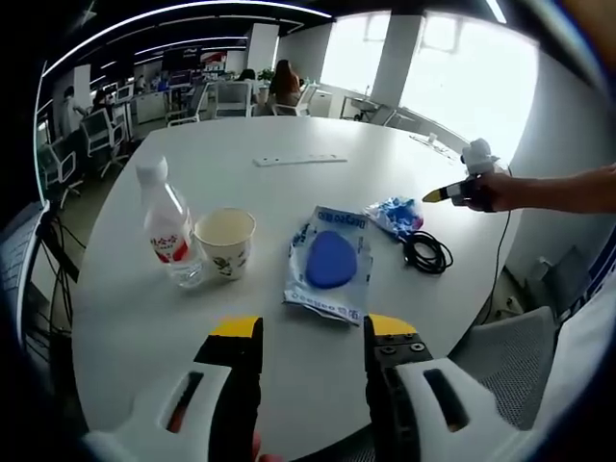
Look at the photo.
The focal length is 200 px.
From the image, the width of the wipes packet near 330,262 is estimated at 125 mm.
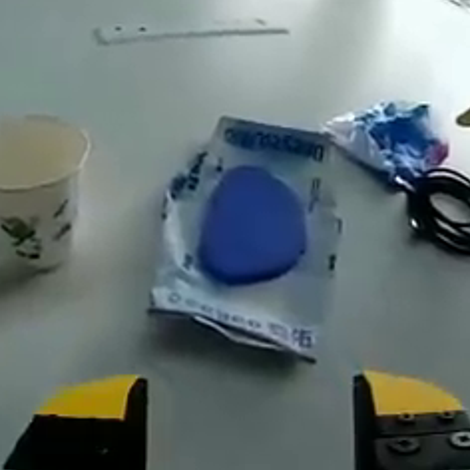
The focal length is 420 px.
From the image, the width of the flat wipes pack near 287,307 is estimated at 123 mm.
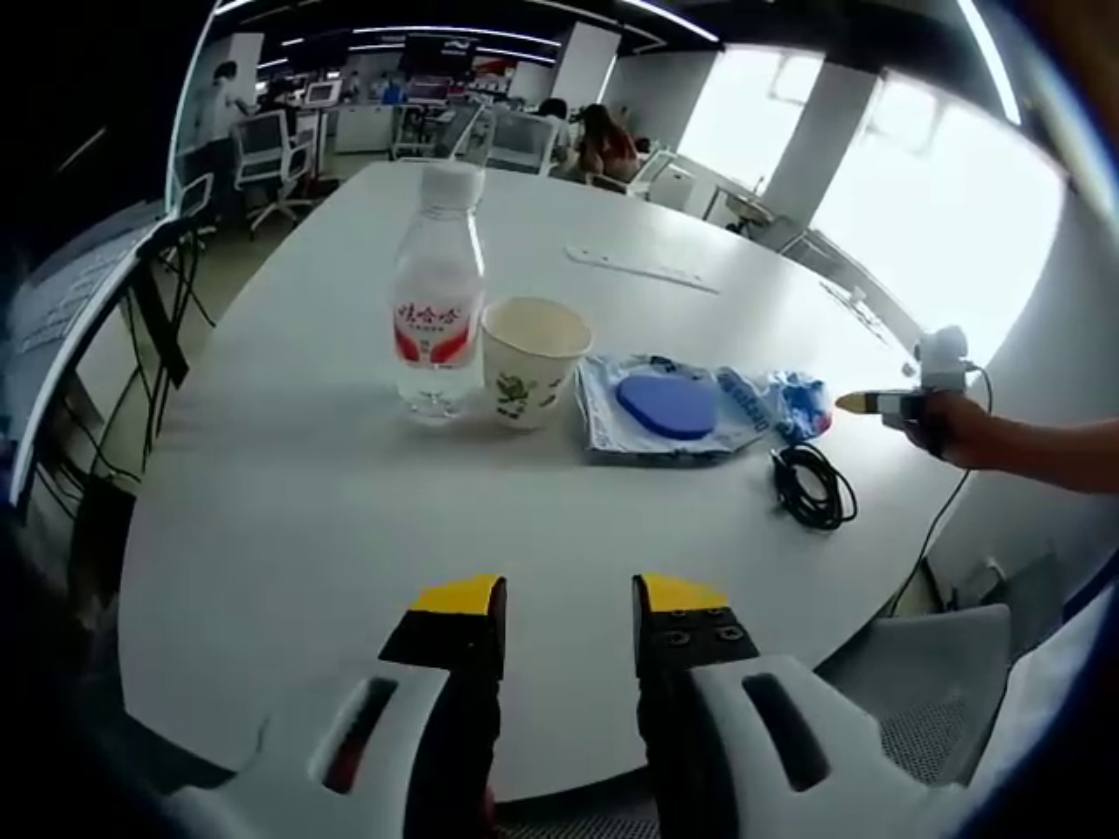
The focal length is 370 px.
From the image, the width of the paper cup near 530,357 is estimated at 61 mm.
